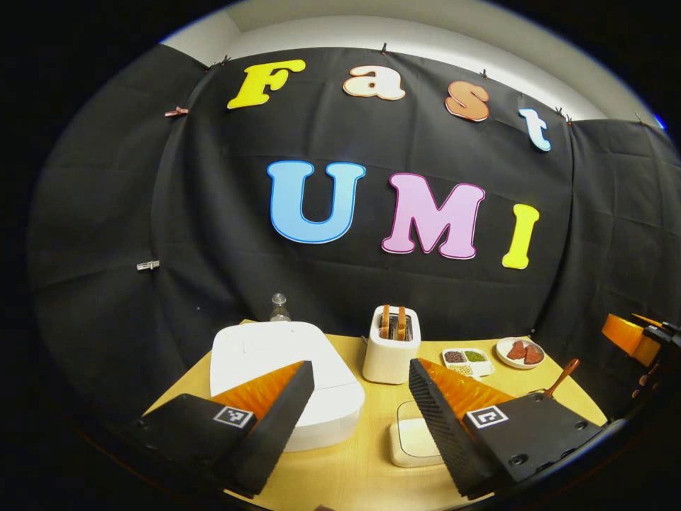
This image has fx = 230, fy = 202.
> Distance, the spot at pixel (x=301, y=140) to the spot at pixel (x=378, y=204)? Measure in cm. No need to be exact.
38
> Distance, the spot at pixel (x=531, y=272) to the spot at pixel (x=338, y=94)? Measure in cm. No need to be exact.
113
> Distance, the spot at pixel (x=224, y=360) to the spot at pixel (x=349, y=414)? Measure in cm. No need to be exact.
24
